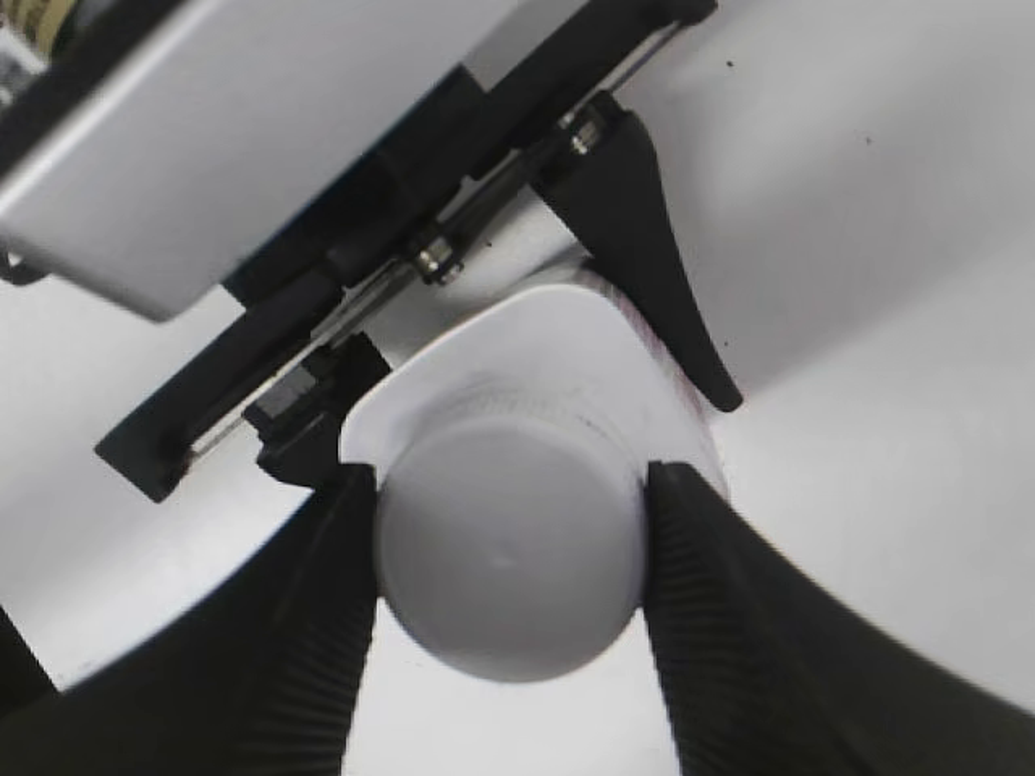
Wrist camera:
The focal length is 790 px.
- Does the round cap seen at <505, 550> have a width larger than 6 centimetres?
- no
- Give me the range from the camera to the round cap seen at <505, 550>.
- It's roughly 10.3 centimetres from the lens.
